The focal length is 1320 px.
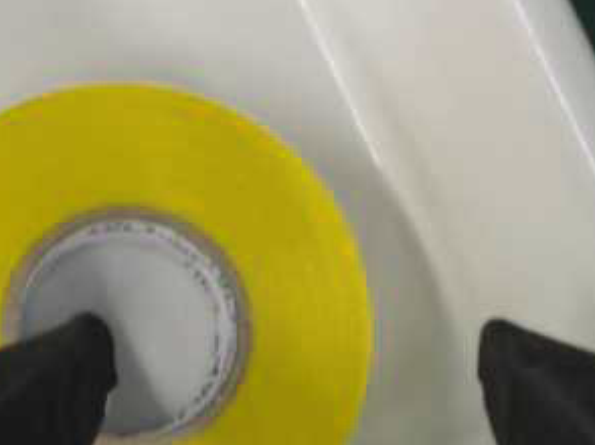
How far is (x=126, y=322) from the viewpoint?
0.197 metres

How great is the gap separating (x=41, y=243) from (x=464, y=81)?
0.070 meters

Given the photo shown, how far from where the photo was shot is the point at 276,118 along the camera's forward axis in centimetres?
22.2

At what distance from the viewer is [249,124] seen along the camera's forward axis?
203mm

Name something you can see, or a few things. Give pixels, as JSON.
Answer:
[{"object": "yellow roll", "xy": [122, 326]}]

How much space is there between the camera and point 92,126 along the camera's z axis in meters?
0.198

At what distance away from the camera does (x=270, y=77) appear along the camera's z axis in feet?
0.733

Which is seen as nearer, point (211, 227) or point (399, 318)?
point (211, 227)

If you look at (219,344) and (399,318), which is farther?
(399,318)

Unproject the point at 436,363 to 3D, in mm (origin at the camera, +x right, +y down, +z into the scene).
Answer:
(23, 24, 220)

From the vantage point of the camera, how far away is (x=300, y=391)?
197 millimetres

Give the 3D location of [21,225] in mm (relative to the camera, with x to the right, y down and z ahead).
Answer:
(-40, 0, 194)

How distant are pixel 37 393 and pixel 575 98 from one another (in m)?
0.100

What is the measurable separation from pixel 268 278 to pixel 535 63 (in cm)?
5.1

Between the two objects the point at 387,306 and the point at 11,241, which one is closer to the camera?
the point at 11,241

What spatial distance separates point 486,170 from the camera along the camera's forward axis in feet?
0.687

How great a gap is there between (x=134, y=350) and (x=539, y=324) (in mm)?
66

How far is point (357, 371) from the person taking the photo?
7.87 inches
